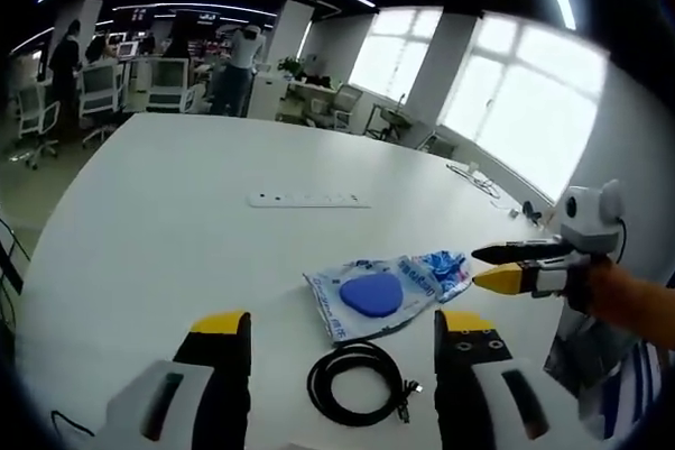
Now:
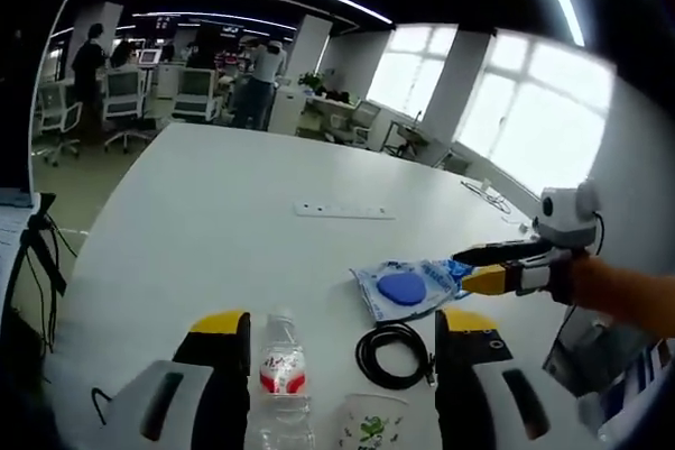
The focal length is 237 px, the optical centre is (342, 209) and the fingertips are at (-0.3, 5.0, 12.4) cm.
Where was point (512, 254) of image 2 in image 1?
[532, 254]
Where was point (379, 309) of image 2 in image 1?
[340, 325]
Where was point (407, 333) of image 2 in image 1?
[373, 356]
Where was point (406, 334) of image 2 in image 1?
[372, 358]
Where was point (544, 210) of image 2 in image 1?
[567, 210]
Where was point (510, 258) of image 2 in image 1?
[528, 258]
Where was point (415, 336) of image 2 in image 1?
[384, 357]
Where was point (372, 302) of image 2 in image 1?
[331, 316]
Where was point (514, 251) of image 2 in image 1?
[533, 251]
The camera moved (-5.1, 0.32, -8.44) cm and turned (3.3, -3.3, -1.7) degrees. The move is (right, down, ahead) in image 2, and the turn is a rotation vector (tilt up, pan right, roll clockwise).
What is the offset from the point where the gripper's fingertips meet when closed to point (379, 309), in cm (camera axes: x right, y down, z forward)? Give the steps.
Same point in image 1: (340, 325)
Lens distortion: small
Corrected for the turn = (340, 325) rotated by (-3.3, 3.3, 1.7) degrees = (350, 343)
Shift in y = 343 - 309 = 34 px
Pixels from centre = 343 - 209 = 134 px
Depth = (focal length * move down - pixels from centre * move ahead) / shift = (237 * 0.32 - 134 * (-8.44)) / 34 = (75.84 - (-1130.96)) / 34 = 1206.8 / 34 = 35.5 cm
Right of the camera ~ 6.0 cm
Down from the camera ~ 16.1 cm
Offset = (right, down, depth) - fingertips = (6.0, 16.1, 35.5) - (-0.3, 5.0, 12.4) = (6.3, 11.1, 23.1) cm
Between the fingers? no
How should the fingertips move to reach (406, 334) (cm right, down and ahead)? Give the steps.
Same point in image 1: (372, 358)
Lens distortion: noticeable, but triangulation still works here
Corrected for the turn = (372, 358) rotated by (-3.3, 3.3, 1.7) degrees = (383, 380)
Shift in y = 380 - 334 = 46 px
Pixels from centre = 380 - 209 = 171 px
Depth = (focal length * move down - pixels from centre * move ahead) / shift = (237 * 0.32 - 171 * (-8.44)) / 46 = (75.84 - (-1443.24)) / 46 = 1519.08 / 46 = 33.0 cm
Right of the camera ~ 10.2 cm
Down from the camera ~ 20.0 cm
Offset = (right, down, depth) - fingertips = (10.2, 20.0, 33.0) - (-0.3, 5.0, 12.4) = (10.5, 15.0, 20.6) cm
Between the fingers? no
